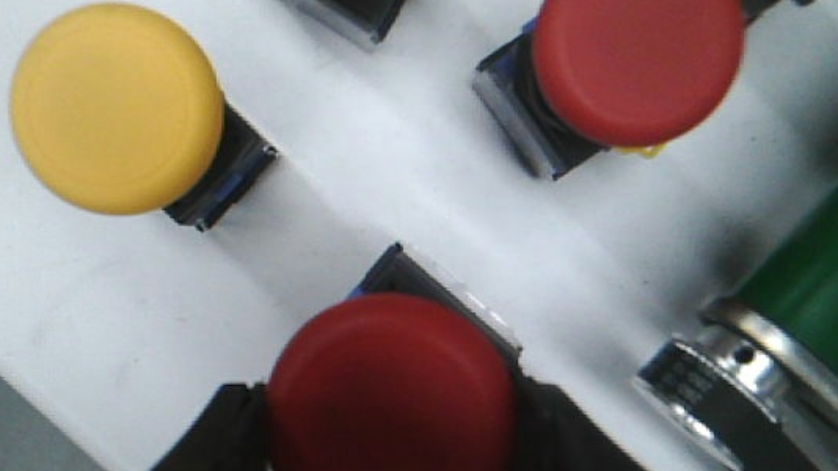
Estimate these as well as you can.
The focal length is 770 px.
From the image, the width of the yellow button at (116, 98) is estimated at 3.8cm.
The distance from the camera to the red button at (639, 35) is 14.1cm.
